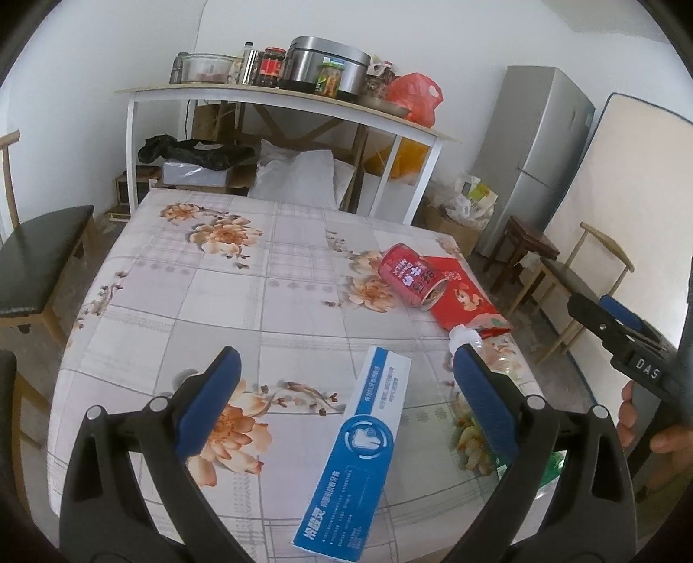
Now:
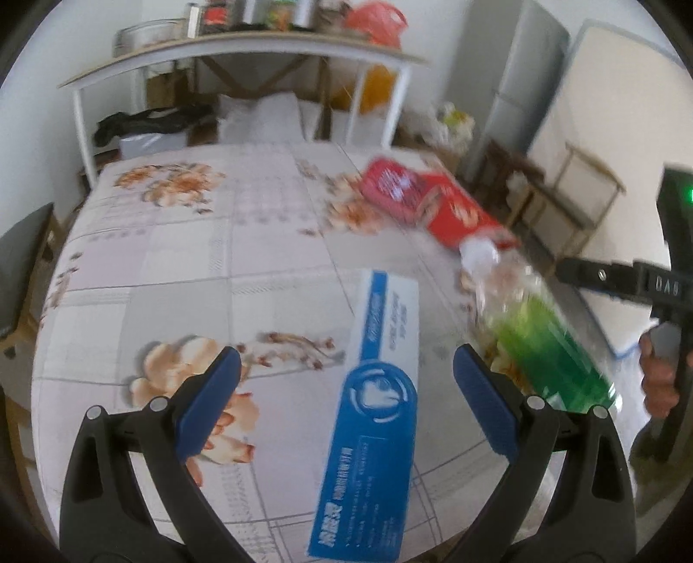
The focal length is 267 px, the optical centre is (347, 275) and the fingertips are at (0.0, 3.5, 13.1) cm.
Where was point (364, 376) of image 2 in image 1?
[357, 425]
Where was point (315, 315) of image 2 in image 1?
[326, 374]
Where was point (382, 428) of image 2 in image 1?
[364, 462]
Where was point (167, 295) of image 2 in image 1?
[206, 334]
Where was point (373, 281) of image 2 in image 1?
[375, 355]
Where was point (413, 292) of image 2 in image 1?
[406, 368]
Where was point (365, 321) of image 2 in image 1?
[364, 385]
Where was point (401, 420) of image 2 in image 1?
[379, 459]
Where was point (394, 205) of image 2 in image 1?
[405, 289]
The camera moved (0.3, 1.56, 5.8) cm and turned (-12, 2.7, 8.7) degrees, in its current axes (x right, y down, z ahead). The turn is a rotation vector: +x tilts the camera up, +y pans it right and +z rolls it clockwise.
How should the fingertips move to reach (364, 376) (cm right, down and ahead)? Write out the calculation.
Same point in image 1: (357, 425)
Lens distortion: too large to triangulate
Depth by eye ≈ 14.4 cm
Right of the camera ≈ 1.0 cm
Down from the camera ≈ 5.8 cm
From the fingertips = (right, down, depth) - fingertips = (1.0, 5.8, 14.4) - (0.0, 3.5, 13.1) = (1.0, 2.3, 1.3) cm
Would closing now pinch that exact spot? no
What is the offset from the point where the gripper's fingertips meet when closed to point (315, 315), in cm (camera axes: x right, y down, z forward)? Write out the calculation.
Same point in image 1: (326, 374)
Lens distortion: small
With the camera's turn undone = (326, 374) rotated by (12, -2.7, -8.7) degrees = (325, 317)
Shift in x = 325 - 315 = 10 px
Pixels from centre = 325 - 347 = -22 px
Depth = (focal length * move right - pixels from centre * move ahead) / shift = (267 * 0.3 - (-22) * 5.8) / 10 = (80.1 - (-127.6)) / 10 = 207.7 / 10 = 20.8 cm
Right of the camera = (x - centre x) * depth / focal length = (315 - 347) * 20.8 / 267 = -2.5 cm
Down from the camera = (y - centre y) * depth / focal length = (315 - 275) * 20.8 / 267 = 3.1 cm
From the fingertips = (right, down, depth) - fingertips = (-2.5, 3.1, 20.8) - (0.0, 3.5, 13.1) = (-2.5, -0.4, 7.7) cm
Would closing now pinch that exact spot? no
